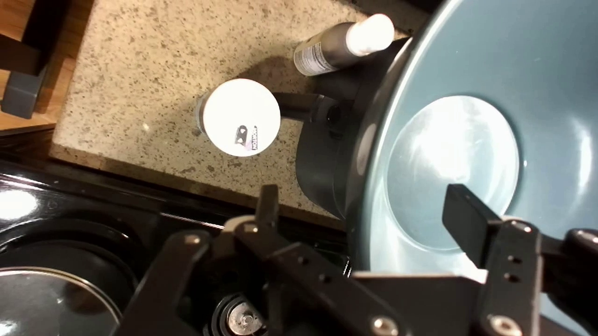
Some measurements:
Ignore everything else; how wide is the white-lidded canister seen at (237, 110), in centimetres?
Roughly 8.4 centimetres

